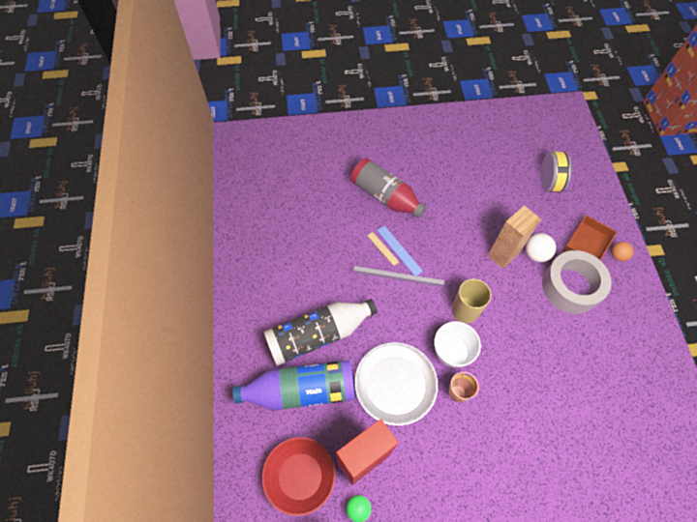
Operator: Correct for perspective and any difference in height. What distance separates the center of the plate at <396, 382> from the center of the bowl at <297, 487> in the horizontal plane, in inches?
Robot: 8.9 inches.
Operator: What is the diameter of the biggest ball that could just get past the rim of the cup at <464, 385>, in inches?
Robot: 1.7 inches.
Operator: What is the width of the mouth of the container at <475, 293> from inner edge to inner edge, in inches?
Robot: 2.1 inches.
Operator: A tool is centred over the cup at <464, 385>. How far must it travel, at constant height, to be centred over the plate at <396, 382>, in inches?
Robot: 4.4 inches.
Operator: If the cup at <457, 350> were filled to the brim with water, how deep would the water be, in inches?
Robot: 2.0 inches.
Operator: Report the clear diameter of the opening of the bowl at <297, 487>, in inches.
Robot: 4.4 inches.
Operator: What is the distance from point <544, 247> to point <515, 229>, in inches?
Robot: 4.6 inches.
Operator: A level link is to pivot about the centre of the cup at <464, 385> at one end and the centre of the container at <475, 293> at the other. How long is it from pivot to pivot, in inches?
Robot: 6.4 inches.
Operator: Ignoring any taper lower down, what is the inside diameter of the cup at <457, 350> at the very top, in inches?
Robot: 3.0 inches.
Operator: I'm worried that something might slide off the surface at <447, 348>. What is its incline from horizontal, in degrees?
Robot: 0 deg.
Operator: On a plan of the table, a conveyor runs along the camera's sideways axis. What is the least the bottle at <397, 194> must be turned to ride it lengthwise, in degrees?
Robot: 39 deg.
